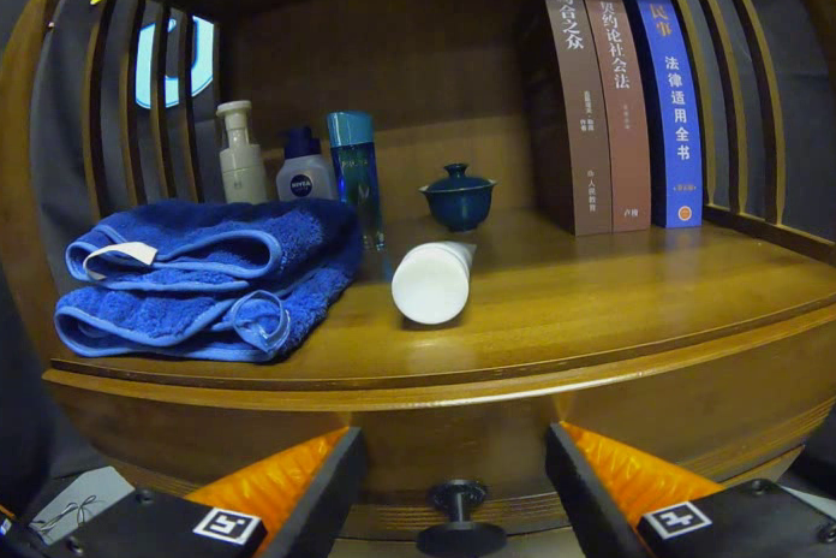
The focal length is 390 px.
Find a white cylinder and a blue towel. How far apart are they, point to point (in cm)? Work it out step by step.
White cylinder: at (430, 282), depth ≈ 18.0 cm
Blue towel: at (233, 245), depth ≈ 18.4 cm
Gap in the image plane ≈ 10.7 cm
Depth gap = 18.4 - 18.0 = 0.4 cm
Distance = √(gap in the image plane² + depth gap²) = √(10.7² + 0.4²) = 10.7 cm
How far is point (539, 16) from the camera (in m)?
0.273
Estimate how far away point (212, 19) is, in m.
0.338
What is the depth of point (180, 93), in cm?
30.9
